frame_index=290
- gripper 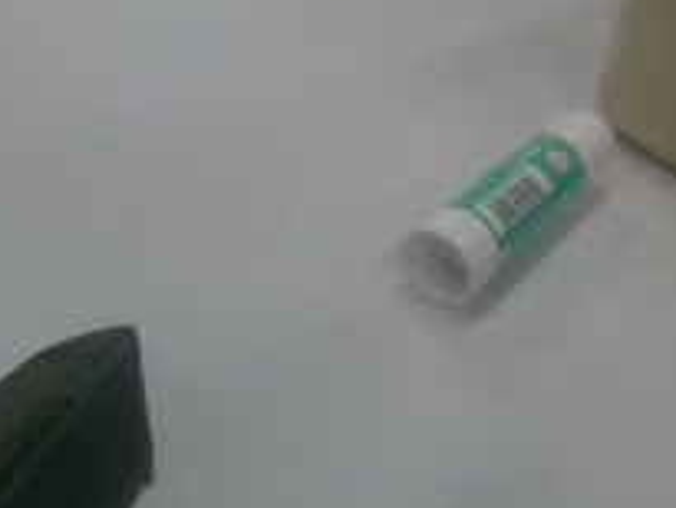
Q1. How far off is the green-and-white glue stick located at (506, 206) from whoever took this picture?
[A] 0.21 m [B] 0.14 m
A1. [A] 0.21 m

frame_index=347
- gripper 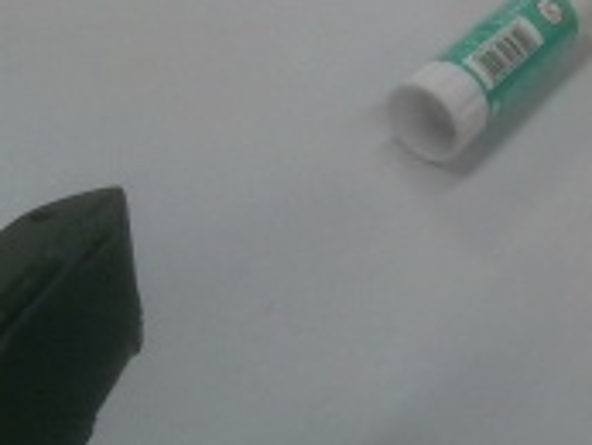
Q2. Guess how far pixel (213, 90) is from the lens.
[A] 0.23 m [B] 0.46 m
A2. [A] 0.23 m

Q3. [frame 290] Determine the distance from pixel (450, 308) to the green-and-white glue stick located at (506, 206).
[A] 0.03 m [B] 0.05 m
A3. [A] 0.03 m

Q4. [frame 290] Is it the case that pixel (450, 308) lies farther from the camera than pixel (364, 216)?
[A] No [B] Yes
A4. [A] No

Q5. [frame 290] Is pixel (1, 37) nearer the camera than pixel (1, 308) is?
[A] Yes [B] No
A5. [B] No

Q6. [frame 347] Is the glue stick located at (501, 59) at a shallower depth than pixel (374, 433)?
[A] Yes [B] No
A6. [B] No

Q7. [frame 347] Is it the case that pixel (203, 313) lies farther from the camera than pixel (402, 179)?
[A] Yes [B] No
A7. [B] No

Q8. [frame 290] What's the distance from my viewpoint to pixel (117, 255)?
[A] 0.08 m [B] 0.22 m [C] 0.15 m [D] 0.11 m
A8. [B] 0.22 m

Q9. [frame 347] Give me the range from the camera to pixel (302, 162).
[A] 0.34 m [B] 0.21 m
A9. [B] 0.21 m

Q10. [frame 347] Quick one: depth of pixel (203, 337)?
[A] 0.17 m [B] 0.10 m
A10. [A] 0.17 m

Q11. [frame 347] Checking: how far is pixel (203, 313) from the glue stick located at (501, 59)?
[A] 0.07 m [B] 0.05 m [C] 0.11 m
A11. [C] 0.11 m

